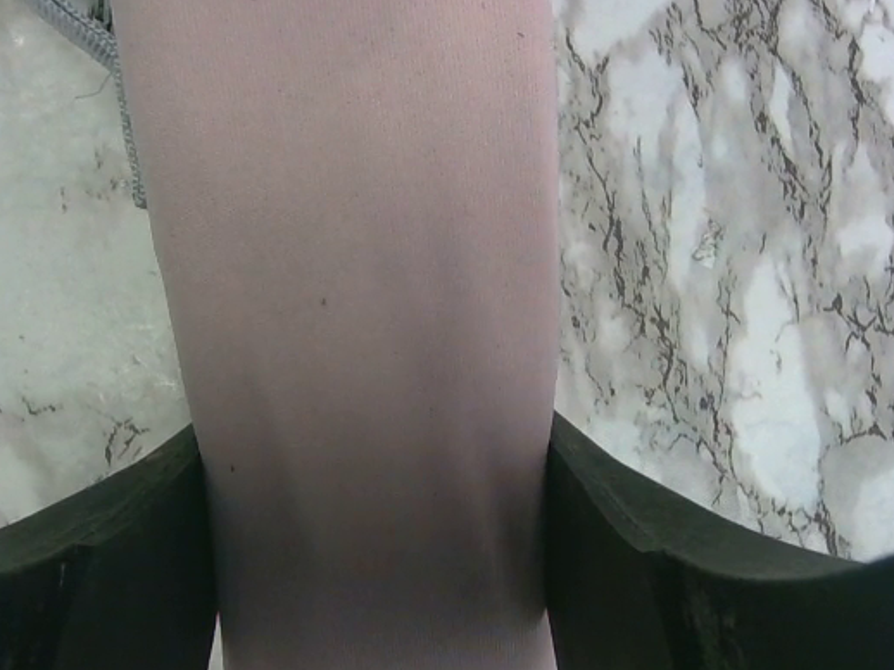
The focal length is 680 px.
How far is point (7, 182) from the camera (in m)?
0.144
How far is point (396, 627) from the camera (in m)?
0.116
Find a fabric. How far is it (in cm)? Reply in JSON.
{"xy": [342, 76], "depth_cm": 9.7}
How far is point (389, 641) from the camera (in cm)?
11.6
